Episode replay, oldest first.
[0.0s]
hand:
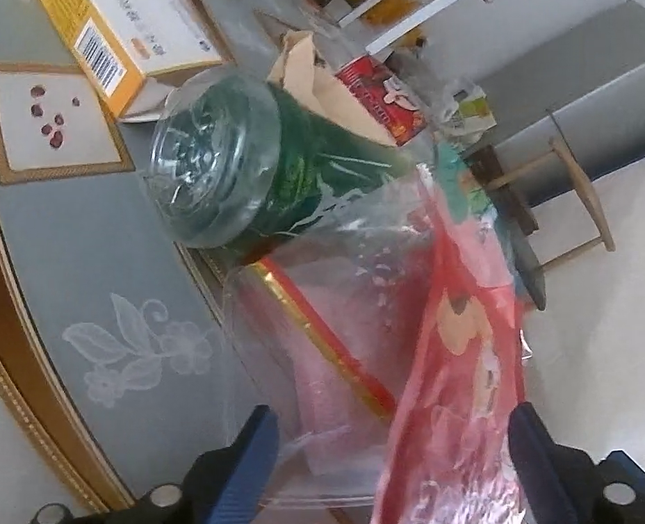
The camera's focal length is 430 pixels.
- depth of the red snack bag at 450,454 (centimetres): 12.8
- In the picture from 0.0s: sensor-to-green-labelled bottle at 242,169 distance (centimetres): 13.9
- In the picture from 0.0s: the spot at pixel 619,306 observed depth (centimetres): 141.7
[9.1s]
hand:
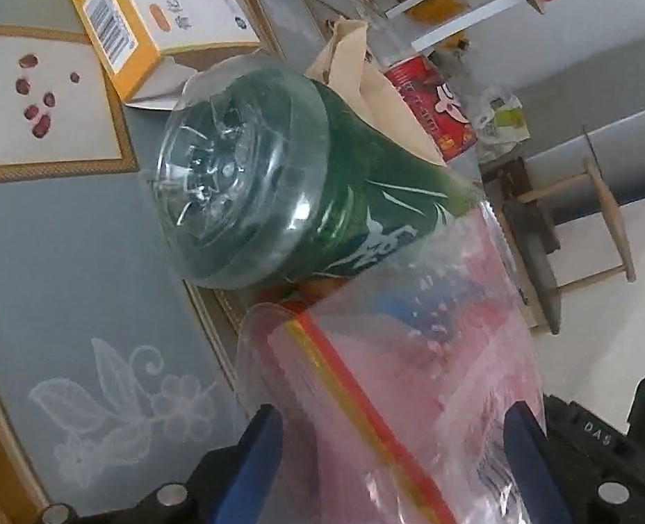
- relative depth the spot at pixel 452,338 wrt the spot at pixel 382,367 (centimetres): 2.4
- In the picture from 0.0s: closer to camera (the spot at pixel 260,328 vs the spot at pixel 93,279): spot at pixel 93,279
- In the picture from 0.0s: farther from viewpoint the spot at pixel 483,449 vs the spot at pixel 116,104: spot at pixel 116,104
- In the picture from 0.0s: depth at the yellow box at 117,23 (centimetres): 15.9
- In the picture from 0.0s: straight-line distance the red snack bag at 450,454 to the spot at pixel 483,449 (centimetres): 2.6
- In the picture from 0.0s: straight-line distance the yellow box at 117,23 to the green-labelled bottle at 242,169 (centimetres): 10.9
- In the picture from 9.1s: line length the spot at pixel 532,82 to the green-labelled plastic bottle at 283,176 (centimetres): 250.6
